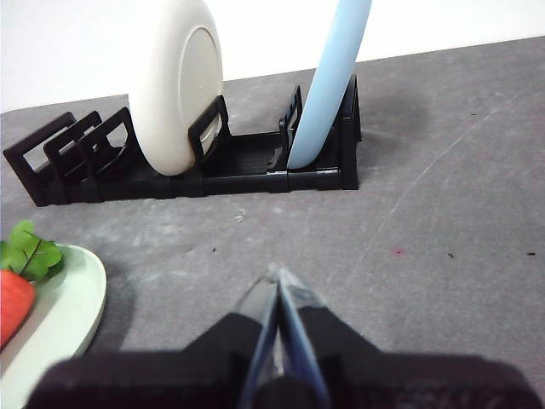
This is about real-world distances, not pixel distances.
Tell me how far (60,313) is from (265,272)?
0.556 ft

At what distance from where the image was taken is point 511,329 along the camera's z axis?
0.229 m

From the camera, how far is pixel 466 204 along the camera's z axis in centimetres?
33.0

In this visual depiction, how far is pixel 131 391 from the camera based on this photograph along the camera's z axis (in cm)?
5.2

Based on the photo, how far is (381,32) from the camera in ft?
2.229

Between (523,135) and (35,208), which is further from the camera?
(35,208)

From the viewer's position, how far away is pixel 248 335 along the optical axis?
0.086m

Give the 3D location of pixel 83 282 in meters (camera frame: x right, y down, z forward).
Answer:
(-0.171, 0.069, 0.336)

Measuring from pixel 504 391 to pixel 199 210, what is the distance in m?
0.372

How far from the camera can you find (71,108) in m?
0.840

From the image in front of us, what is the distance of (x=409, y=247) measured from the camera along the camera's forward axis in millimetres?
300

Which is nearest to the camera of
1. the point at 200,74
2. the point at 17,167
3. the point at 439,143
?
the point at 200,74

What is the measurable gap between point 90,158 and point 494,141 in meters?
0.446

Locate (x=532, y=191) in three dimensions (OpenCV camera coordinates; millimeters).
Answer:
(213, -10, 325)

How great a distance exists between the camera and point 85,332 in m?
0.274

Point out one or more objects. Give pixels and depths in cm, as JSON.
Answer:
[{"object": "blue plate", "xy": [335, 76], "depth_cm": 28.2}, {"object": "rack", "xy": [255, 165], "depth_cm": 45.1}, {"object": "cream plate", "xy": [183, 84], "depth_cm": 35.5}]

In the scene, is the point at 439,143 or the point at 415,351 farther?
the point at 439,143

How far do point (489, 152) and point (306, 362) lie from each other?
37.5cm
